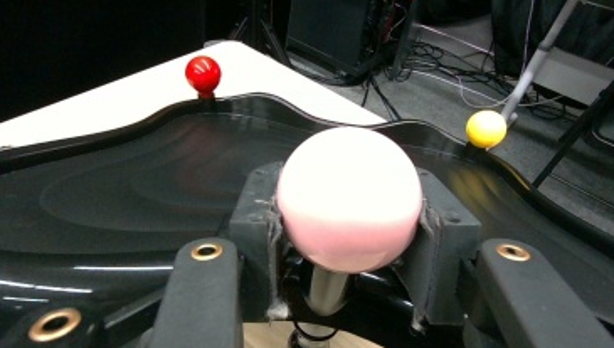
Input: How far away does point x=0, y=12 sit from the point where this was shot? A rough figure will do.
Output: 34 in.
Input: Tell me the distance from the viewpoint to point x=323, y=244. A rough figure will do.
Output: 3 in.
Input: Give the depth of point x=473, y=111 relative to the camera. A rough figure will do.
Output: 68 in.
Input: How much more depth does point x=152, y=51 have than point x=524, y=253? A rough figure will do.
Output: 49 in.
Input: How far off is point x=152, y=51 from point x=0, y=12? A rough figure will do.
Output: 19 in.
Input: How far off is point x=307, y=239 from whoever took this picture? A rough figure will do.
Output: 3 in.
